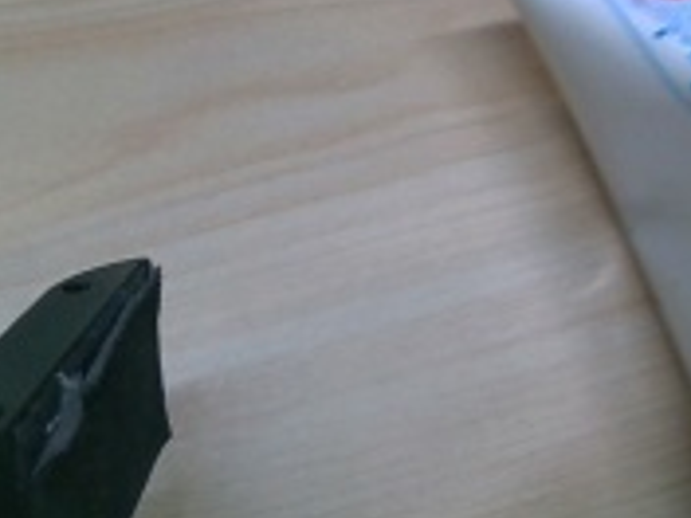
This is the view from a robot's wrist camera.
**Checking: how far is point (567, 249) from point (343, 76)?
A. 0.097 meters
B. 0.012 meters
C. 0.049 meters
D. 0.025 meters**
C. 0.049 meters

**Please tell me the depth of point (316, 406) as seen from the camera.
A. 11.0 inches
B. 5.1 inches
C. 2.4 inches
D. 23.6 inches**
B. 5.1 inches

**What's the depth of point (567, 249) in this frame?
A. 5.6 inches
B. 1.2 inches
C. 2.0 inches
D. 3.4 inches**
A. 5.6 inches

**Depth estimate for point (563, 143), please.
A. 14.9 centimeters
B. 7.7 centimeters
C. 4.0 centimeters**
A. 14.9 centimeters

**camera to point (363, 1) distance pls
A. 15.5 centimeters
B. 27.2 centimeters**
A. 15.5 centimeters

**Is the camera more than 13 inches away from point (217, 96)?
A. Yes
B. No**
B. No

